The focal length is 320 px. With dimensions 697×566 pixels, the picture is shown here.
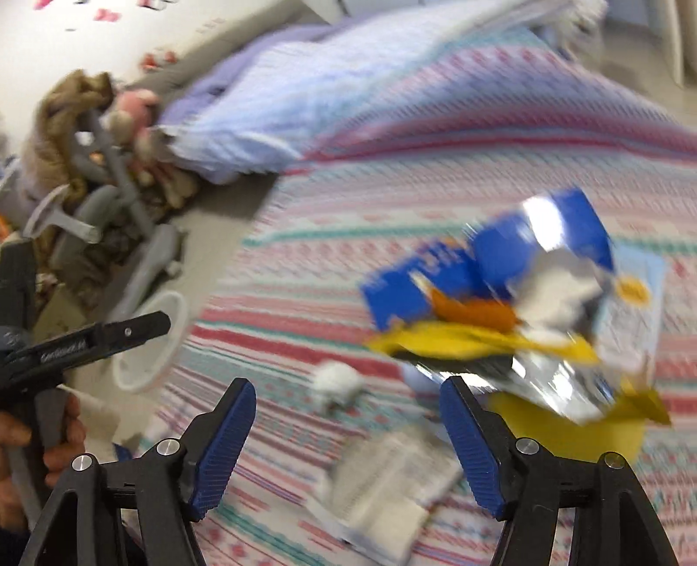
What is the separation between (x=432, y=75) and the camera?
0.990 ft

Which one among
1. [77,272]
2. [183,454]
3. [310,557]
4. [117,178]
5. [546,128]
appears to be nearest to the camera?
[183,454]

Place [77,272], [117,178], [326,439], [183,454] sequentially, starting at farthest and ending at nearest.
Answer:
[77,272]
[117,178]
[326,439]
[183,454]

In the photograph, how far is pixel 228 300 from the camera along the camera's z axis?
14.52 inches

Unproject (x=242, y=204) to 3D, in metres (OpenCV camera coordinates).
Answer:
(-0.468, -0.393, 1.316)

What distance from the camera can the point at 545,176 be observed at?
275mm

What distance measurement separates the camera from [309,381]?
25.0 centimetres

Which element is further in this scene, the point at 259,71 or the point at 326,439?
the point at 259,71

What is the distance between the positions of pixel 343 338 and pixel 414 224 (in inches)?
5.25

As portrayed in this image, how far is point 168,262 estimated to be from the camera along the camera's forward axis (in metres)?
1.141

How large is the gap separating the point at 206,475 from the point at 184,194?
5.661ft

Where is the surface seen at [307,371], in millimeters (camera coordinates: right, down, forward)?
(-35, 61, 257)

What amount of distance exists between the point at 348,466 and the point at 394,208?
0.836 ft

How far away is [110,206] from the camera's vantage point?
3.137ft

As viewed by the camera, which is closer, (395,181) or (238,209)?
(395,181)

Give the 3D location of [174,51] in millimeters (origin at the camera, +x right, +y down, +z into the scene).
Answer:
(-1000, -1387, 1245)

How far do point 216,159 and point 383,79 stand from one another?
0.733m

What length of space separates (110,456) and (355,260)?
825 millimetres

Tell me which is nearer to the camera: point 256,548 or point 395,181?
point 256,548

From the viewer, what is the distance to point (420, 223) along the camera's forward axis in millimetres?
307

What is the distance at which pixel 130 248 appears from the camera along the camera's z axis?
1.465 metres

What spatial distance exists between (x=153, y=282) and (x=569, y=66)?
1.482 m

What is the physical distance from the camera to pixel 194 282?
1111 mm
